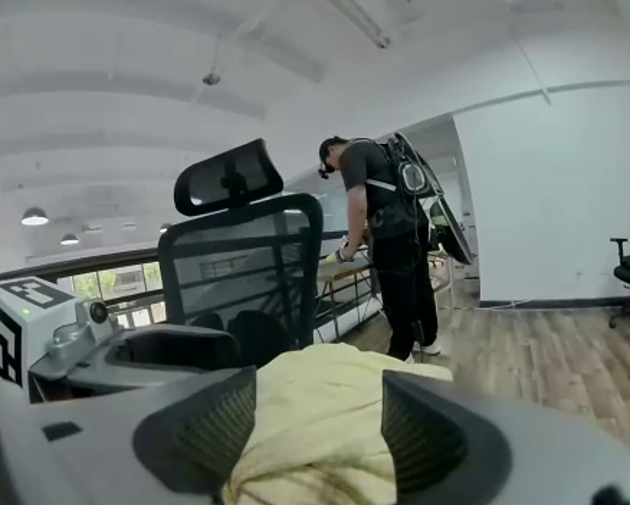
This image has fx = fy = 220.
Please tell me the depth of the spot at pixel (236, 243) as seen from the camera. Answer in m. 0.583 m or so.
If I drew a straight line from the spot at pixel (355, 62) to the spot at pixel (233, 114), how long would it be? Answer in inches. approx 95.3 in
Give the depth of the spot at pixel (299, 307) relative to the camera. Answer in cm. Its depth is about 50.7 cm.
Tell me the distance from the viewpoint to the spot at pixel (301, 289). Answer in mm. I'd estimate 512 mm.
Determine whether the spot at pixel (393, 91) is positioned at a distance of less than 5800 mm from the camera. Yes.
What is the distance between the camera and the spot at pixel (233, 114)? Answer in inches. 144.3 in or so.
